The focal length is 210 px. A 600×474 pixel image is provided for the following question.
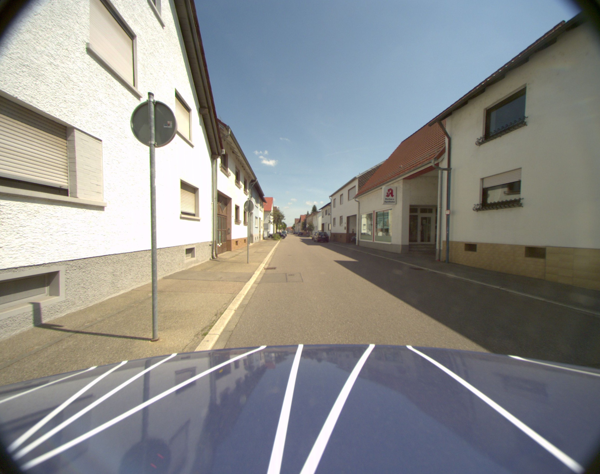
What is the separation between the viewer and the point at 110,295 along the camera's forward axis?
4470 millimetres

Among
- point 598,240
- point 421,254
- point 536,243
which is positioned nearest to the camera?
point 598,240

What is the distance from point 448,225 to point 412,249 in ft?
16.4

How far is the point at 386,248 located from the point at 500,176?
9.06 meters

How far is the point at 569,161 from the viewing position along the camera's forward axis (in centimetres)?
581

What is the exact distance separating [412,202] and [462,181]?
486 cm

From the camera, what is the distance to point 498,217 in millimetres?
7760

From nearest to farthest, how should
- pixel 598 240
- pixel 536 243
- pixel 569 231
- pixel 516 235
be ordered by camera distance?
pixel 598 240 < pixel 569 231 < pixel 536 243 < pixel 516 235

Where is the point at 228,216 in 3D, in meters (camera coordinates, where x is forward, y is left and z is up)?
(14.40, 4.97, 1.54)

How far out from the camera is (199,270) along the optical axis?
8.39 meters

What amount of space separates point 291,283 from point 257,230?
21.8m

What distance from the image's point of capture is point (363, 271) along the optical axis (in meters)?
8.80

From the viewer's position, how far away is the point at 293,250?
18.2 m

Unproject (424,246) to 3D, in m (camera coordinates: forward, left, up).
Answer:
(14.72, -8.61, -0.52)

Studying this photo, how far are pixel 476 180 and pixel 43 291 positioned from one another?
12.8 meters

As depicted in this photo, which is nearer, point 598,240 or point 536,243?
point 598,240

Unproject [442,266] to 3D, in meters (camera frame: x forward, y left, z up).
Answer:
(9.84, -6.57, -1.28)

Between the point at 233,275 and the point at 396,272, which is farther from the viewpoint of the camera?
the point at 396,272

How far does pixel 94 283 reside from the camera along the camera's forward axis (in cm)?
407

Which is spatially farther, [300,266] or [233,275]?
[300,266]

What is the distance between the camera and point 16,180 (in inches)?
118

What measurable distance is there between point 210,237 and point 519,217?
1219cm

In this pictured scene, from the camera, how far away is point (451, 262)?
9.93m
